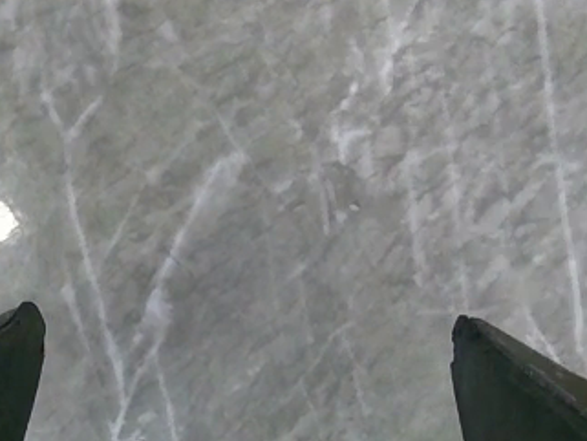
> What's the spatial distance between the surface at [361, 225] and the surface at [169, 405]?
Roughly 14.1 cm.
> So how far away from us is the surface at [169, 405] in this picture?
That's 35.9 cm.
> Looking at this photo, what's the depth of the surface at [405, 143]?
The depth is 41.2 cm.
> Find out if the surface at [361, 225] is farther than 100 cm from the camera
nope
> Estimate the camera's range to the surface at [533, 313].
The camera is 43.4 cm from the surface at [533, 313].
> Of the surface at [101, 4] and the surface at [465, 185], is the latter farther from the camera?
yep
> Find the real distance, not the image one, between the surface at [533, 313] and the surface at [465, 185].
About 8.9 cm apart.
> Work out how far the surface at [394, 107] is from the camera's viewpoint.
The depth is 41.1 cm.
